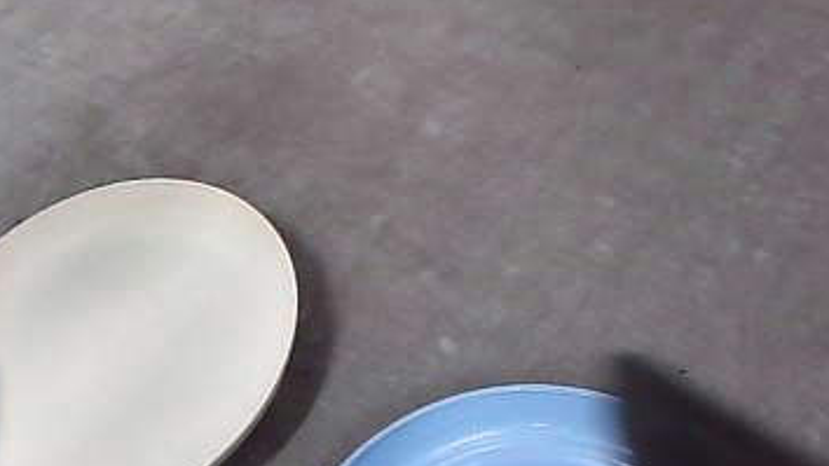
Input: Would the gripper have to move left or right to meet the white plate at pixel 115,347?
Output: Left
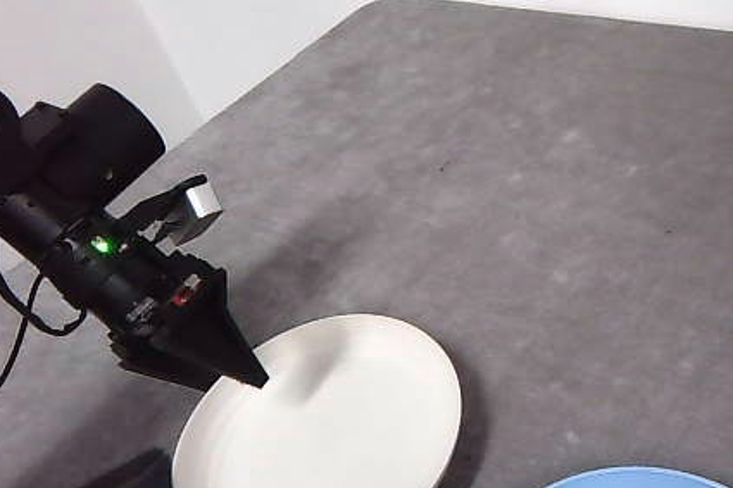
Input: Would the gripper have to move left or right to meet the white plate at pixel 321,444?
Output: Left
